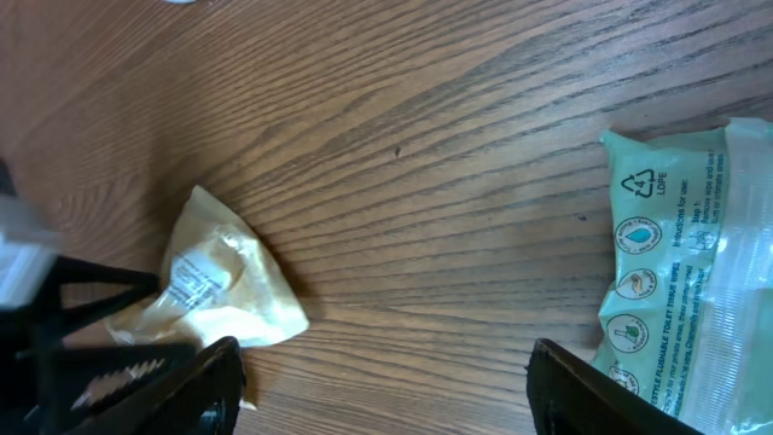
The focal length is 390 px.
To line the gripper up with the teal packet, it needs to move 9.6 centimeters to the right.
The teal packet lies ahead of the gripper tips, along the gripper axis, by 2.7 centimeters.
